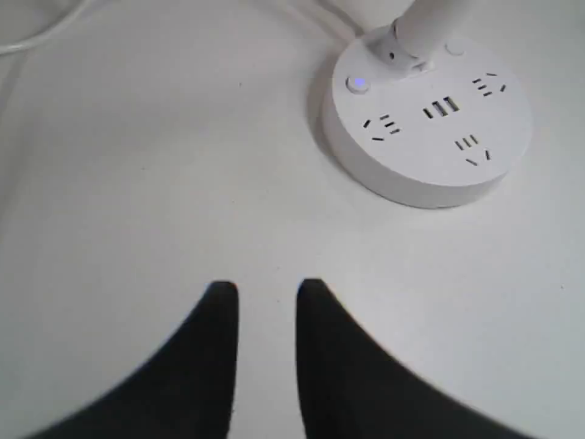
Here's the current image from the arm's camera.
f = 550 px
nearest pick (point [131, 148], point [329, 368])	point [329, 368]
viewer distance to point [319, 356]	9.0 cm
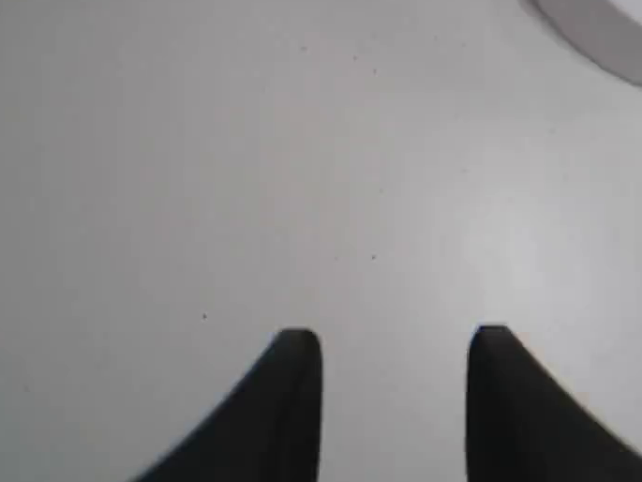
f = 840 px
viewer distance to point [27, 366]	24.7 cm
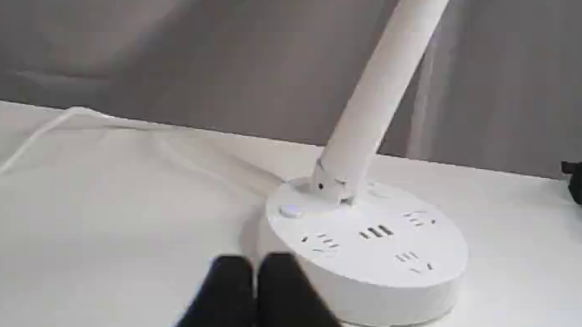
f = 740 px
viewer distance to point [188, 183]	59.8 cm
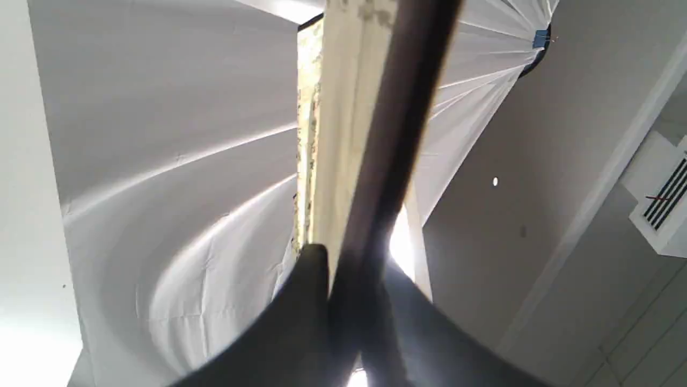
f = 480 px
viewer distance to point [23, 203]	55.7 cm
